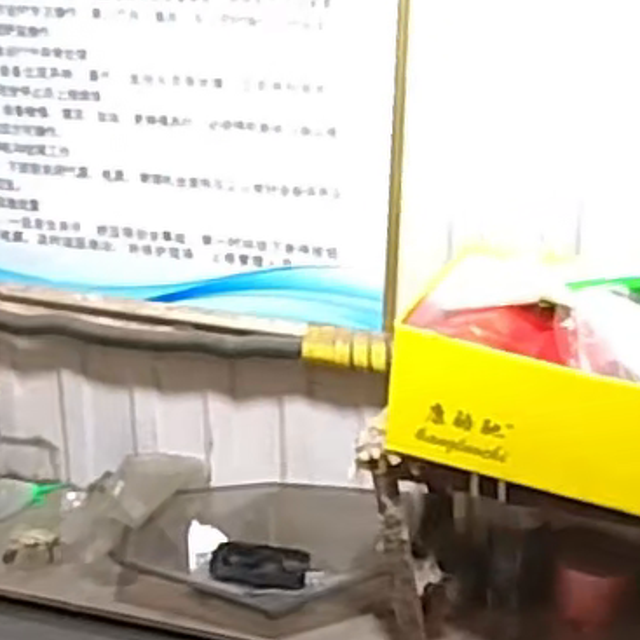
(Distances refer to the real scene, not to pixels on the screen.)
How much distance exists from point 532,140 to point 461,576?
49.5cm

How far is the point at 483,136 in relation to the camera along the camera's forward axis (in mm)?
1072

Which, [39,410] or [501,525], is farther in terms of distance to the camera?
[39,410]

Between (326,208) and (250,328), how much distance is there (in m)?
0.164

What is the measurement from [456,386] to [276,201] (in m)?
0.394

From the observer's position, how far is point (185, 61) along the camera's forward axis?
3.668ft

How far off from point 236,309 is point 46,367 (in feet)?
1.009

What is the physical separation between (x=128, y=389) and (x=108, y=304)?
13.2cm

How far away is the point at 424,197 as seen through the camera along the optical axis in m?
1.108

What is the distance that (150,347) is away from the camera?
4.050ft

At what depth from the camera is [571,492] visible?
822 millimetres

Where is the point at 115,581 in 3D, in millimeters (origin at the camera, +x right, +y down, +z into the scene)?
(-228, 293, 1137)

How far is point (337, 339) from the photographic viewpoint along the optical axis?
3.727 ft

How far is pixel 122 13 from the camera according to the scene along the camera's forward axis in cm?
112.0

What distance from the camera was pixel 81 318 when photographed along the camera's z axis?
4.093 ft

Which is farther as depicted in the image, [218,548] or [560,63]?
[218,548]

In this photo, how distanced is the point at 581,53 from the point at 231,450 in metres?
0.641

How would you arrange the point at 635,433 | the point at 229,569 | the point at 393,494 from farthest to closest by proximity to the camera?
1. the point at 229,569
2. the point at 393,494
3. the point at 635,433

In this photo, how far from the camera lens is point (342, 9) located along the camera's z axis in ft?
3.441

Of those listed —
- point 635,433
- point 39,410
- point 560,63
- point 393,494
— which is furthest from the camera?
point 39,410

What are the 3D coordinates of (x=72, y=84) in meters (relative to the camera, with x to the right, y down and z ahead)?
(-0.286, -0.272, 1.163)

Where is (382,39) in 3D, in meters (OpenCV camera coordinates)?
(0.066, -0.297, 1.054)
